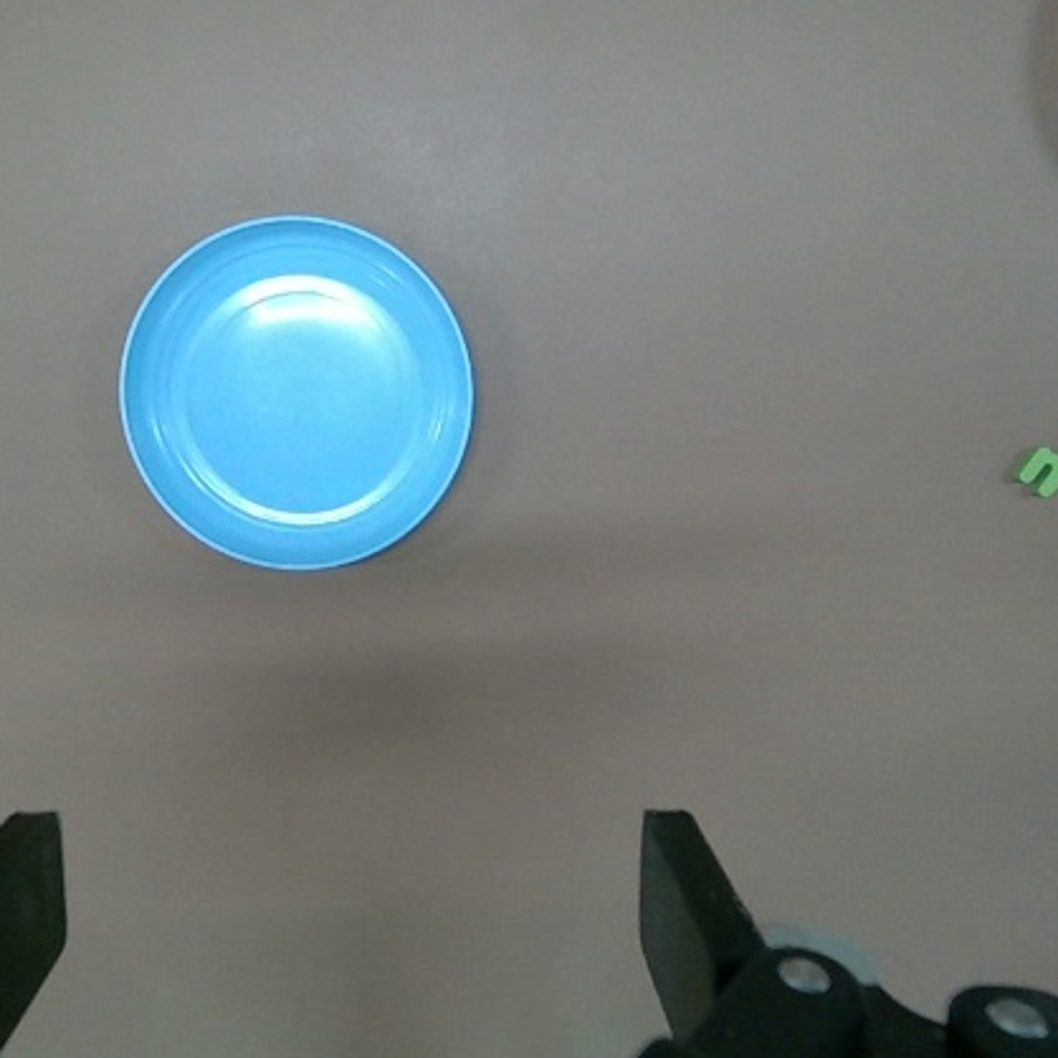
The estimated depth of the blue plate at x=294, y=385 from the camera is 56.1 cm.
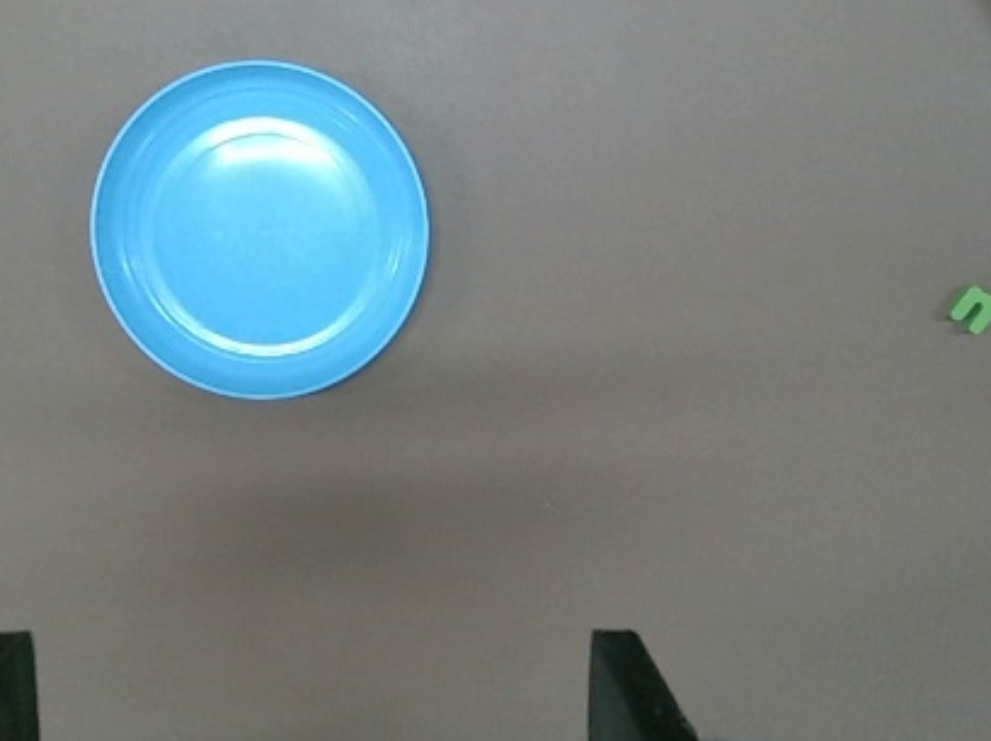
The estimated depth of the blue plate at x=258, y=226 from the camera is 56.1 cm.
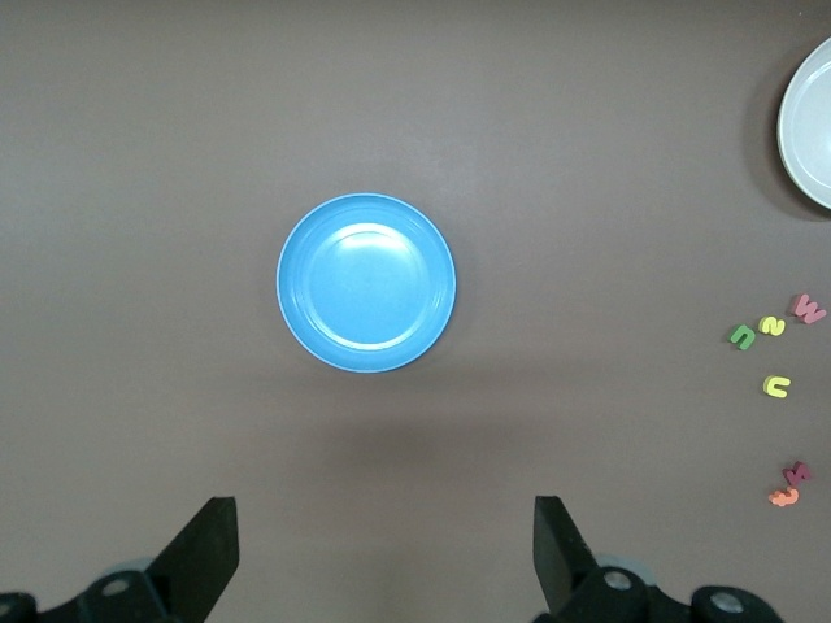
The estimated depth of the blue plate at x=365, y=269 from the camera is 56.6 cm.
